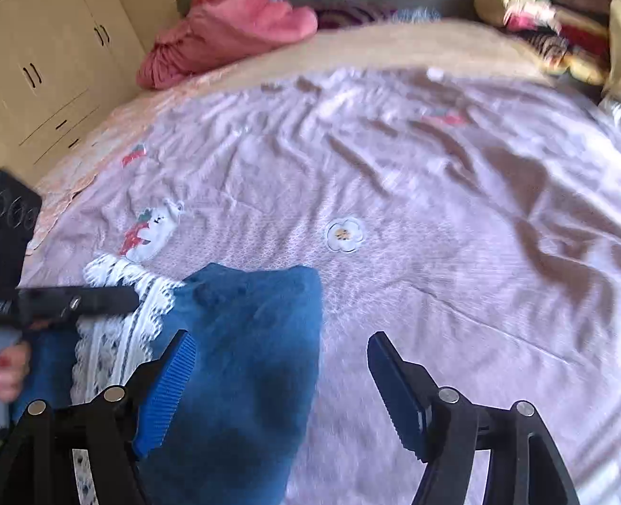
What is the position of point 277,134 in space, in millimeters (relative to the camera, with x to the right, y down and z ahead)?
(-40, -155, 360)

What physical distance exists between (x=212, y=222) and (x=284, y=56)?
2.850 ft

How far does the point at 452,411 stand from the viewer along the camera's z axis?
0.06 m

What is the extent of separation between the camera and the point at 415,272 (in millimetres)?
195

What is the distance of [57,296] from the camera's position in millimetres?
112

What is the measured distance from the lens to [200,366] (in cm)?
14.9

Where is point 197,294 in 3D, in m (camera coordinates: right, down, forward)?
(-0.071, 0.026, 0.173)

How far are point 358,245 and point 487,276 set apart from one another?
101 mm

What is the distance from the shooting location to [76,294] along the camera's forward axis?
0.13 metres

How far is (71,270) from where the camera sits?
0.985ft

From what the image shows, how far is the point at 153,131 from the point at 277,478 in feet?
2.24

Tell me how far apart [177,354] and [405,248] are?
0.562 feet

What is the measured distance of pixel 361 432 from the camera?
129 mm

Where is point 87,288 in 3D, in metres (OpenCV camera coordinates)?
(-0.131, 0.021, 0.134)

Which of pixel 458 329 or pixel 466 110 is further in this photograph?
pixel 466 110

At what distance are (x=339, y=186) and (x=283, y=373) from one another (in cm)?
18.1

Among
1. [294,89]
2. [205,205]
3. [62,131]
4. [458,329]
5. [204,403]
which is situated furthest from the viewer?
[62,131]

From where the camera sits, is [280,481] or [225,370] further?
[225,370]

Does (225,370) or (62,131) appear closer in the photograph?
(225,370)

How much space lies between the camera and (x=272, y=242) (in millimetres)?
240

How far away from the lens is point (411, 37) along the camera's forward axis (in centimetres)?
78.6

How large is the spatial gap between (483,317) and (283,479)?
148 millimetres

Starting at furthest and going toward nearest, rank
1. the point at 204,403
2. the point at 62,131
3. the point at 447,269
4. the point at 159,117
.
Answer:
the point at 62,131 > the point at 159,117 > the point at 447,269 > the point at 204,403
